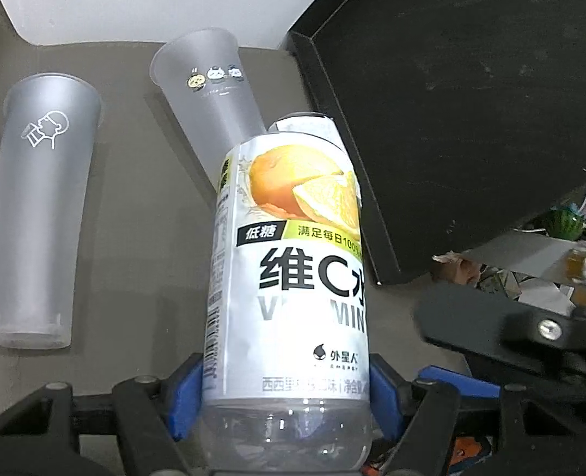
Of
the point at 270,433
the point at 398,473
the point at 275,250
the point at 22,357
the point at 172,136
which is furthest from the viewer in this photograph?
the point at 172,136

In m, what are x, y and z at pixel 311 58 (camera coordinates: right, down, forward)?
(0.024, -0.231, 0.485)

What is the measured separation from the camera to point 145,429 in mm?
72

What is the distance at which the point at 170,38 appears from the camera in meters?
0.450

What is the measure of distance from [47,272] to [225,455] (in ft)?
0.560

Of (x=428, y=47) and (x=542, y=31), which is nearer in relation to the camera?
(x=542, y=31)

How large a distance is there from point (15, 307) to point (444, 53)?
0.412 meters

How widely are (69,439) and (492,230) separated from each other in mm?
324

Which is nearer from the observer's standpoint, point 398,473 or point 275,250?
point 398,473

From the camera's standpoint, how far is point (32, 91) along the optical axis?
0.782ft

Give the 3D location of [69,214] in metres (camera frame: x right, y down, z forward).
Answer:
(-0.149, -0.018, 0.242)

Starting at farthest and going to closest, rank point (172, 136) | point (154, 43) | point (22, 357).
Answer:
1. point (154, 43)
2. point (172, 136)
3. point (22, 357)

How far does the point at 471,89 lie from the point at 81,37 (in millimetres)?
436

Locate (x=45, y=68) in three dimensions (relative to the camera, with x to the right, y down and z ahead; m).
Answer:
(-0.255, -0.182, 0.339)

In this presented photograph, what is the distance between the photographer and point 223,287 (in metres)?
0.134

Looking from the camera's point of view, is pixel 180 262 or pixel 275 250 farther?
pixel 180 262

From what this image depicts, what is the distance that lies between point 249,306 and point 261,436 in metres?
0.041

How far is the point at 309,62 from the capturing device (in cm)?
47.8

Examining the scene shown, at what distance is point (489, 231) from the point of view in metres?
0.309

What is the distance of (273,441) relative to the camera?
11.0 centimetres

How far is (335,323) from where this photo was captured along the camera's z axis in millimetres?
125

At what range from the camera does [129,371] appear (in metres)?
0.252

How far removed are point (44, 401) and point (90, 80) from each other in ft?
1.218
